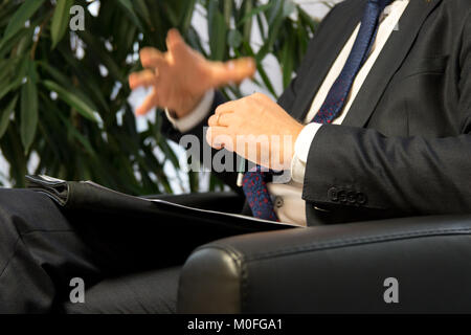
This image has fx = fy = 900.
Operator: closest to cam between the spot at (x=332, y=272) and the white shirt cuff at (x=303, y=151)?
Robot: The spot at (x=332, y=272) sits closer.
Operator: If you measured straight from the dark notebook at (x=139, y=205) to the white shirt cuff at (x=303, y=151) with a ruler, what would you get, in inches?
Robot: That's roughly 7.5 in.
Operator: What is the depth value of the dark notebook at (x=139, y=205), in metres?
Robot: Depth: 0.967 m.
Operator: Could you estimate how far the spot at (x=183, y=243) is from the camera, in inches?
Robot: Roughly 42.7 in.
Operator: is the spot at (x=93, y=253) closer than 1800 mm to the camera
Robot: yes
